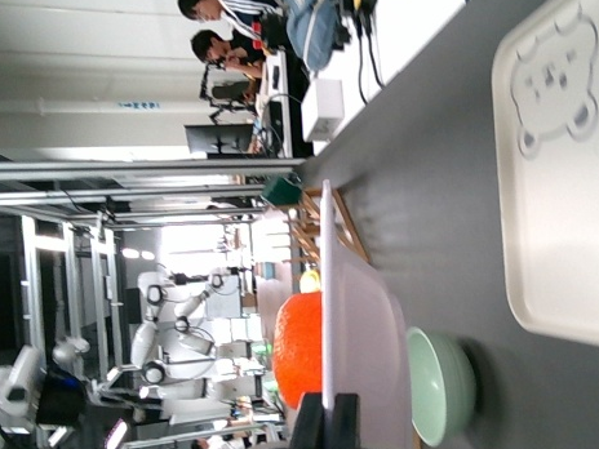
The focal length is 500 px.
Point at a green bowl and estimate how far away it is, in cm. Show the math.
Position in the image: (455, 403)
Edges: (439, 334), (446, 437)
Size in the image = √((446 − 439)² + (437 − 334)²) = 103 px
True size ≈ 11.1 cm
Depth = focal length × true size ÷ size in the image = 500 × 11.1 ÷ 103 = 53.9 cm
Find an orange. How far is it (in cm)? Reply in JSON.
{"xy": [296, 349], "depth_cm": 25.1}
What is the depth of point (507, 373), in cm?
51.3
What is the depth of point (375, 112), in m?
0.883
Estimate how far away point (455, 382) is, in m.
0.537
